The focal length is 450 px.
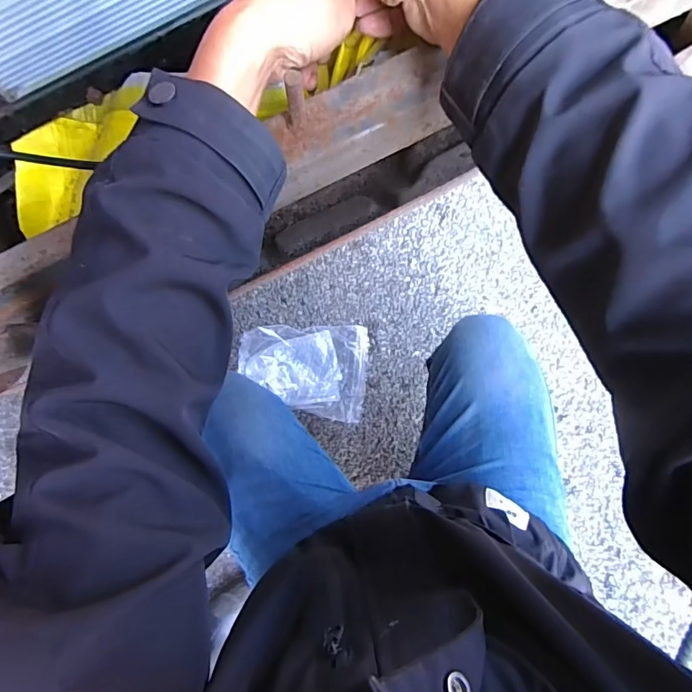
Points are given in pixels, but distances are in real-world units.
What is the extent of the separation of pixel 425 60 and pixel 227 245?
18.0 cm

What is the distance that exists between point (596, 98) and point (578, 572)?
46.0cm

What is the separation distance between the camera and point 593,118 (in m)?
0.219

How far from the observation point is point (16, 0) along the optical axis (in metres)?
0.279

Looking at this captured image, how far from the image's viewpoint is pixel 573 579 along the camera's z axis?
476 millimetres

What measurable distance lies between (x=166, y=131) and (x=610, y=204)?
213mm

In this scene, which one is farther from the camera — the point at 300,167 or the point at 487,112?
the point at 300,167

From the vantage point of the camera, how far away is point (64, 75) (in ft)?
1.088

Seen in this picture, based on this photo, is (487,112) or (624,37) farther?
(487,112)

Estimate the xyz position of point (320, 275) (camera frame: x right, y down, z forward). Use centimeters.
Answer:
(-5.6, -14.5, 94.1)

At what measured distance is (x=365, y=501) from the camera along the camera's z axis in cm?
56.8

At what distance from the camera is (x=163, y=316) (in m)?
0.222

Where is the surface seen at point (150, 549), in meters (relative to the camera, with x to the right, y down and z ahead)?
(-0.082, 0.086, 0.179)

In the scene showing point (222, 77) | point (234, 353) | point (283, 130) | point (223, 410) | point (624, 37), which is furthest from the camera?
point (234, 353)

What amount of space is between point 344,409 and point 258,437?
0.277 meters

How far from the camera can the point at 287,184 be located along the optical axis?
337mm

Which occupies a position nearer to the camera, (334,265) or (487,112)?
(487,112)

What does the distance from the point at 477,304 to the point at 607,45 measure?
704 mm

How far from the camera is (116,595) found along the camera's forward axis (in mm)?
161

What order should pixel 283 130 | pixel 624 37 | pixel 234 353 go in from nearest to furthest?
pixel 624 37 → pixel 283 130 → pixel 234 353

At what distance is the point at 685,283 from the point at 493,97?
5.06 inches

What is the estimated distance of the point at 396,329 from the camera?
91.4 centimetres

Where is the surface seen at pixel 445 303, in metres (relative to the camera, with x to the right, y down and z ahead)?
(0.193, -0.082, 0.917)
